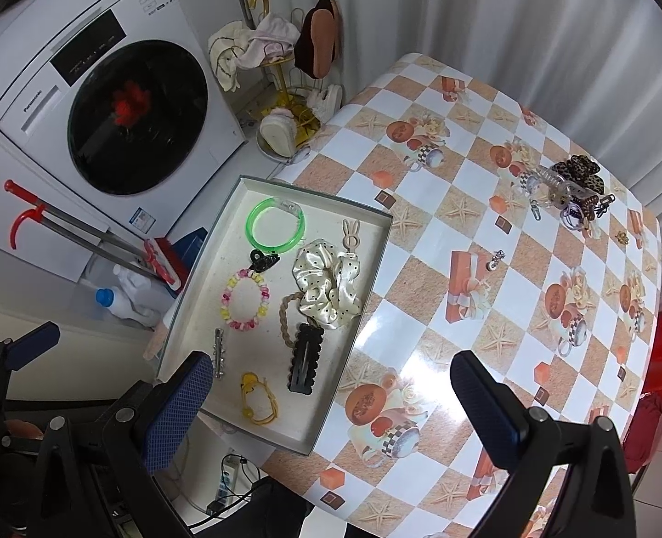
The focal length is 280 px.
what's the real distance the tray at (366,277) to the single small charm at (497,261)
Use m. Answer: roughly 0.183 meters
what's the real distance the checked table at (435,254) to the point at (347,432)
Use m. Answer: roughly 0.244 meters
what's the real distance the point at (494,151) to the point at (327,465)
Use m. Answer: roughly 0.528 meters
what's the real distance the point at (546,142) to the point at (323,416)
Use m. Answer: roughly 0.615 meters
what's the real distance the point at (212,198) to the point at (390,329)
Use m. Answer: roughly 0.992 meters
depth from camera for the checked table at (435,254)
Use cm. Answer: roughly 34.5 centimeters
